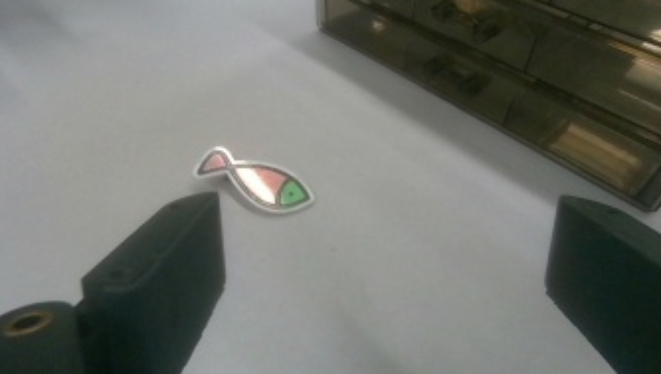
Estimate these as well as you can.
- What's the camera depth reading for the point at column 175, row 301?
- 0.080m
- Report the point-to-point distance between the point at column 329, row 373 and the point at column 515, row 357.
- 0.068m
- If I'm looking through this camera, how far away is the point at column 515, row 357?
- 0.155m
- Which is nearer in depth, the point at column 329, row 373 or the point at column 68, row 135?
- The point at column 329, row 373
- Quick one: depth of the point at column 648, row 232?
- 0.074m
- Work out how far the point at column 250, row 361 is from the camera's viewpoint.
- 0.157m
